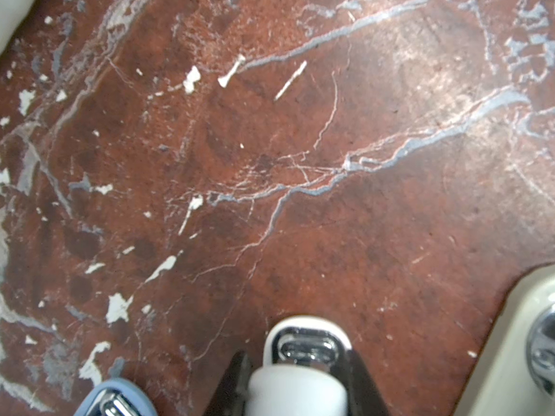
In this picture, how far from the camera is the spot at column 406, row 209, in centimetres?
I'd estimate 10.1 centimetres.
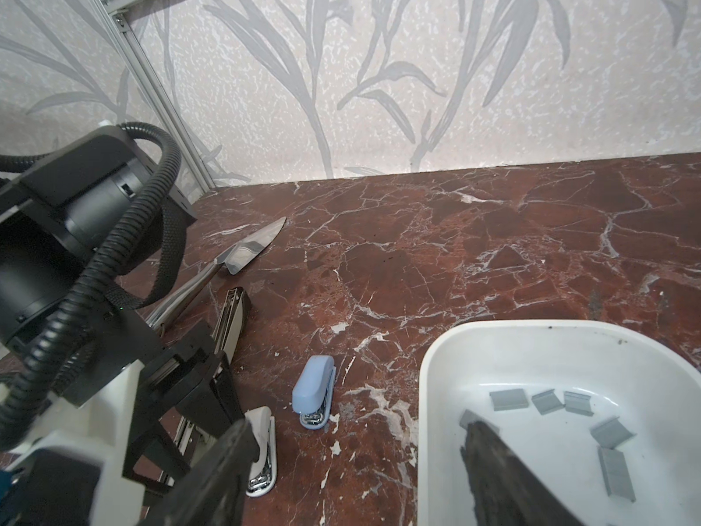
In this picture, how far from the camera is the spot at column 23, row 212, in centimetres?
I'd estimate 15.4 centimetres.
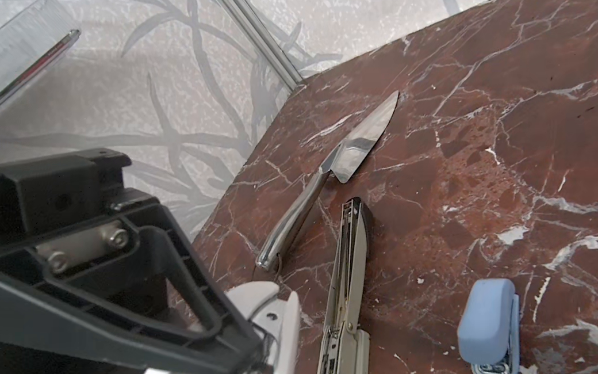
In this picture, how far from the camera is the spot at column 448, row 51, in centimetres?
I'd estimate 53.2 centimetres.
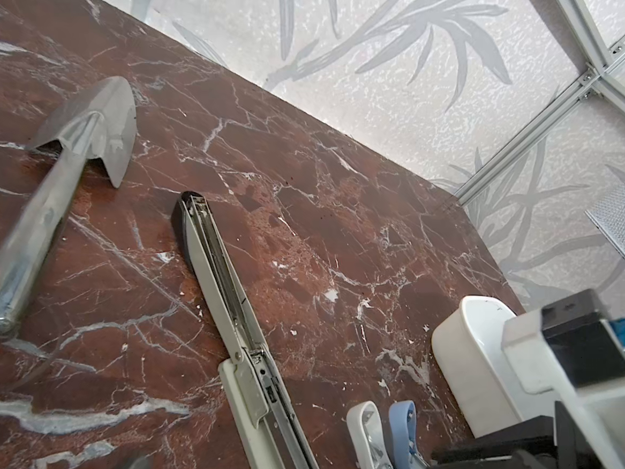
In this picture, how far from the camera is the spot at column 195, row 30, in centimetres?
I'd estimate 56.5 centimetres.
